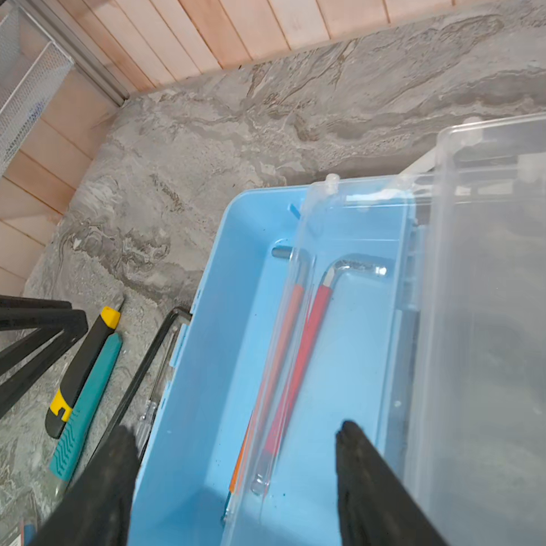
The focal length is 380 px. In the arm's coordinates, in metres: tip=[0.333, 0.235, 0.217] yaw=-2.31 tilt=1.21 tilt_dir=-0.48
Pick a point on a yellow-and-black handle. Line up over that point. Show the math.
Yellow-and-black handle: pixel (75, 375)
Going straight down, the gripper lands at: (412, 498)
Offset right in the image ≈ -0.333 m
Offset up in the image ≈ 0.127 m
Image right, in the arm's axes = (cos(yaw), sin(yaw)) = (cos(-2.31), sin(-2.31)) = (-0.674, -0.739)
Image up, in the arm's axes = (-sin(yaw), cos(yaw)) = (0.739, -0.674)
Move = offset right × image right + offset up × image up = -0.333 × (-0.674, -0.739) + 0.127 × (0.739, -0.674) = (0.318, 0.160) m
Goal = tip + move = (0.333, 0.235) + (0.318, 0.160) = (0.651, 0.395) m
Length of the move = √(0.318² + 0.160²) = 0.356 m
Lined up to begin with (within 0.02 m)? 0.356 ≥ 0.02, so no
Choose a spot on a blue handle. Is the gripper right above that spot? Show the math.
Blue handle: pixel (68, 451)
Going straight down, the gripper lands at: (412, 498)
Offset right in the image ≈ -0.327 m
Offset up in the image ≈ 0.053 m
Image right, in the arm's axes = (cos(yaw), sin(yaw)) = (cos(-2.31), sin(-2.31)) = (-0.674, -0.739)
Image up, in the arm's axes = (-sin(yaw), cos(yaw)) = (0.739, -0.674)
Move = offset right × image right + offset up × image up = -0.327 × (-0.674, -0.739) + 0.053 × (0.739, -0.674) = (0.260, 0.206) m
Goal = tip + move = (0.333, 0.235) + (0.260, 0.206) = (0.593, 0.441) m
Length of the move = √(0.260² + 0.206²) = 0.332 m
Lined up (within 0.02 m)? 0.332 ≥ 0.02, so no
